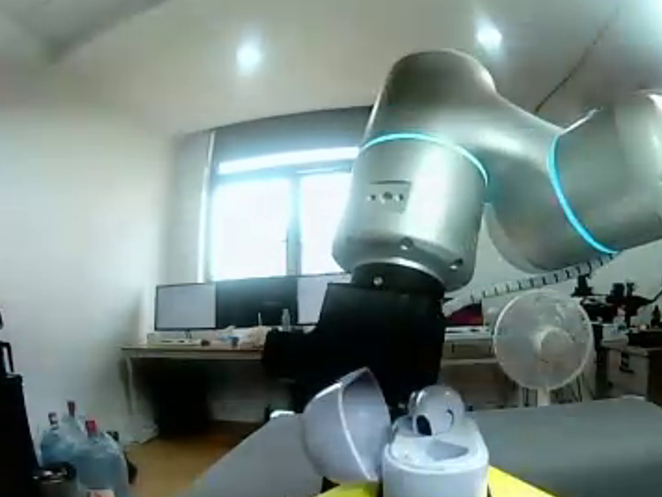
Give the depth of the spot at pixel <246, 254> relative to the camera. Roughly is fine. Say it as you would aloud.
Eleven feet
camera to the spot at pixel <110, 311> distance pls
Roughly is fine. Say it as you would aloud.
Eight feet
Camera-to-spot at pixel <185, 272> range? Roughly is fine. Say it as you would aloud.
Eleven feet
is the camera less than 0.5 feet away from the spot at pixel <504, 147>
Nope
